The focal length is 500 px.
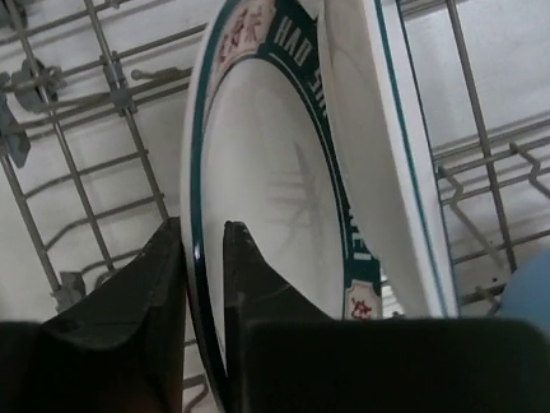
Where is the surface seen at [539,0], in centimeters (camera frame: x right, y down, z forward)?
(16.3, -12.7, 31.4)

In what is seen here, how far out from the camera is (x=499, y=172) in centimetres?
34.1

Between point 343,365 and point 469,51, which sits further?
point 469,51

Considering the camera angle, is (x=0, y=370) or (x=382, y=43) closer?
(x=0, y=370)

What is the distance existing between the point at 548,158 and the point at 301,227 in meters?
0.212

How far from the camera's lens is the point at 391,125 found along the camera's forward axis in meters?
0.124

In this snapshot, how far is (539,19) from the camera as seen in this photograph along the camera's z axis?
31.7 centimetres

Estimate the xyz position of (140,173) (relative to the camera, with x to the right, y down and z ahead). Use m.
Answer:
(-0.089, -0.021, 0.321)

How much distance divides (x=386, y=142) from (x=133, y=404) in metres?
0.089

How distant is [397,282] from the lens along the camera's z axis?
147 millimetres

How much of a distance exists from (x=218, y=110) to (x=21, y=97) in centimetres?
19.1

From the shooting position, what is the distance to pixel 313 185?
0.753ft

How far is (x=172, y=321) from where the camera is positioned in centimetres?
9.9

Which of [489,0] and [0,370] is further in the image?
[489,0]

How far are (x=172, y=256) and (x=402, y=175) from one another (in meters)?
0.059

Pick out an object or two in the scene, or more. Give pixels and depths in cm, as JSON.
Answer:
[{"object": "green-edged white plate", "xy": [269, 170], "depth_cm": 20.3}]

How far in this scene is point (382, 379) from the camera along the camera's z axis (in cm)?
3.3

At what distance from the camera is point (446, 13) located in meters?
0.311
